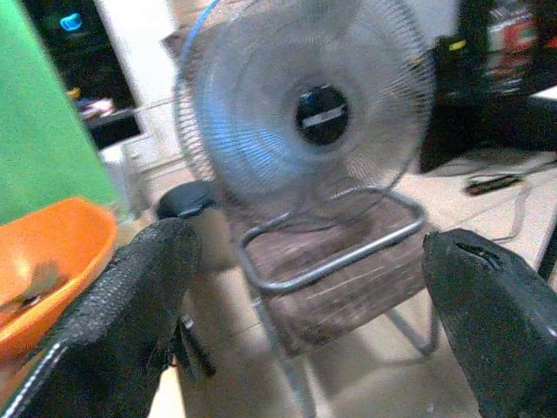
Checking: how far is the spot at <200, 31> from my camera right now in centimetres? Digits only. 52.8
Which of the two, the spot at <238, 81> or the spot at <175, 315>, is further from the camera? spot at <238, 81>
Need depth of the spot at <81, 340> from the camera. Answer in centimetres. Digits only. 5.5
